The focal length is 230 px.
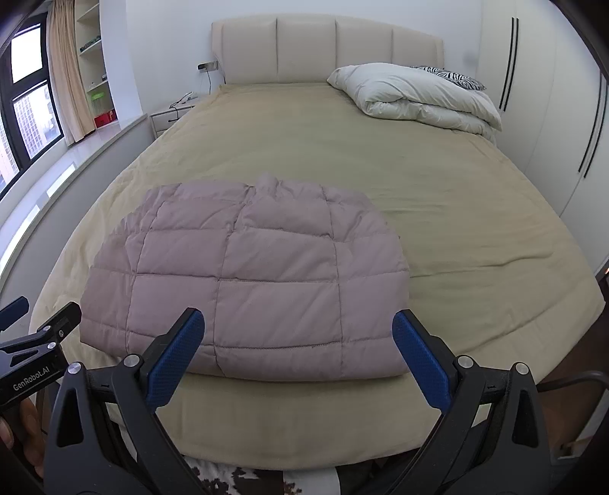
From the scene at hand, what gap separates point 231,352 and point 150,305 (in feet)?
0.430

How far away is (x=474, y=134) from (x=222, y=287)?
1406 millimetres

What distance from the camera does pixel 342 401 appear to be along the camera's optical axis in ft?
0.727

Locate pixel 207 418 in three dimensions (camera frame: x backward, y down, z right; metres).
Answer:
(-0.206, 0.203, -0.104)

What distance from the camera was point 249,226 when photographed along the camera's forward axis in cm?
33.3

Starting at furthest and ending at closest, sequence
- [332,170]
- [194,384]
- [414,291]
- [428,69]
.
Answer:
[428,69] → [332,170] → [414,291] → [194,384]

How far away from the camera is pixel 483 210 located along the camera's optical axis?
481mm

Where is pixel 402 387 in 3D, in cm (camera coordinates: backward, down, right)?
(-22.5, 17.2, 12.8)

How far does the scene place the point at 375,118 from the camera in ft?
3.027

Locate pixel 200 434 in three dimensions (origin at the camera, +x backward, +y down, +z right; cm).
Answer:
(-19.2, 22.4, -11.4)

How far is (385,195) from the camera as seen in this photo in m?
0.508

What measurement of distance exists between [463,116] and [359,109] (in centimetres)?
58.2

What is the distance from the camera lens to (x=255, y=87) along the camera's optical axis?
1463mm

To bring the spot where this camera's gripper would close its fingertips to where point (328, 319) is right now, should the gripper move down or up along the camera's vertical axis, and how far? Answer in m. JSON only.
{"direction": "down", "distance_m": 0.046}

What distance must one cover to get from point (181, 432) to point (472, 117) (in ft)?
5.208

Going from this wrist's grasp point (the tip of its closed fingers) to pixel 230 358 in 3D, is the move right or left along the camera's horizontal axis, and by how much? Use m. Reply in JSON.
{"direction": "left", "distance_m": 0.076}

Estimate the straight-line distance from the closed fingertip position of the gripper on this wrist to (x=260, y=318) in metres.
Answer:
0.140

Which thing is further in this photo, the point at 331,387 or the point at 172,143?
the point at 172,143

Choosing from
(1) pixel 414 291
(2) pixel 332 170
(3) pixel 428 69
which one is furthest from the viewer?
(3) pixel 428 69

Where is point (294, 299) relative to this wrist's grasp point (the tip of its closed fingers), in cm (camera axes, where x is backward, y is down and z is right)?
(-13.7, 2.6, -0.3)

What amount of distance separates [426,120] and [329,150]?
663mm

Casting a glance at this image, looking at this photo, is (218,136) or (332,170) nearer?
(332,170)

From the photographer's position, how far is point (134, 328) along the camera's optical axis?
0.808ft

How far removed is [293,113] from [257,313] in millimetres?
952

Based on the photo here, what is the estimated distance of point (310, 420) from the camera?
0.208 m

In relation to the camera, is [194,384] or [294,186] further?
[294,186]

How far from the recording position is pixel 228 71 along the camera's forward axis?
1482mm
